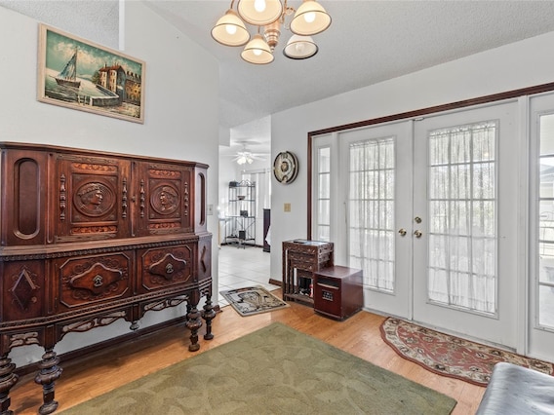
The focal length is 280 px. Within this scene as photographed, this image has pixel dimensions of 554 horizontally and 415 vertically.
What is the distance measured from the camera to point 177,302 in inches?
91.0

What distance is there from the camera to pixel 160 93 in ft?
8.85

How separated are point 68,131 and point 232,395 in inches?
89.2

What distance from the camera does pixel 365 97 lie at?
131 inches

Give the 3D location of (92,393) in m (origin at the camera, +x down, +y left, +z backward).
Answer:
(1.21, 1.21, -1.82)

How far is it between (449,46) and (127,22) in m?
2.84

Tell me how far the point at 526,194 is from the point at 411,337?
62.1 inches

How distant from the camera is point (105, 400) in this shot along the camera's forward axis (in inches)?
68.4

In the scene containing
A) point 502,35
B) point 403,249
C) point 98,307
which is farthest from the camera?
point 403,249

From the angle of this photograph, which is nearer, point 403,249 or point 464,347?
point 464,347

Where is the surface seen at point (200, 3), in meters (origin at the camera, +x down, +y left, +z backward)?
(-1.69, 0.63, -2.31)

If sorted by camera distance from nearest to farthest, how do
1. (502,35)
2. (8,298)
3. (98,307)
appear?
1. (8,298)
2. (98,307)
3. (502,35)

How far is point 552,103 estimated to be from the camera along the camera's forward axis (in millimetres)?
2248

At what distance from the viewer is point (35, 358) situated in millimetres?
2044

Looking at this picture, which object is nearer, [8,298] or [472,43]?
[8,298]

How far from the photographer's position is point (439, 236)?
111 inches

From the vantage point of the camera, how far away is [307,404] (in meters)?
1.73

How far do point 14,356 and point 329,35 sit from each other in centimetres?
349

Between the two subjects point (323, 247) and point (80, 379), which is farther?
point (323, 247)

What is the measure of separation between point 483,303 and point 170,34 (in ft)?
12.8

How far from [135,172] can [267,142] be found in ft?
15.8

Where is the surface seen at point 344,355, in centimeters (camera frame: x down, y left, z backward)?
(121, -55, -230)

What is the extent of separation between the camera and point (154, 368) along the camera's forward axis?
2103 mm
